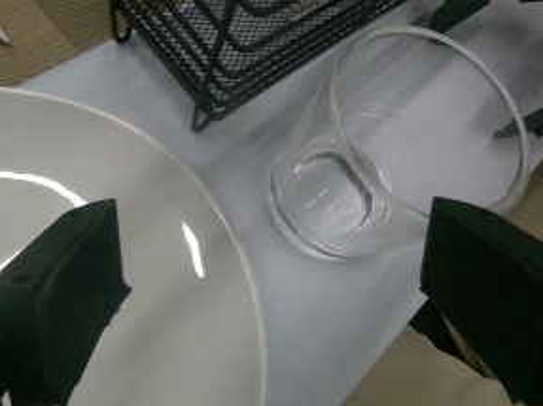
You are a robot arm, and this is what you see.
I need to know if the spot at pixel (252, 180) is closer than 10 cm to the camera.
no
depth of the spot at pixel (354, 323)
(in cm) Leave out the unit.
20.0
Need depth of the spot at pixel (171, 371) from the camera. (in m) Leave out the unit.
0.162
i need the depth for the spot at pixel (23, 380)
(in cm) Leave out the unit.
6.1
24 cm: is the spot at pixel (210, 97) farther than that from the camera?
no
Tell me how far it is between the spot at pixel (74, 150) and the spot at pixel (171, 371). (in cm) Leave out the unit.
9.9
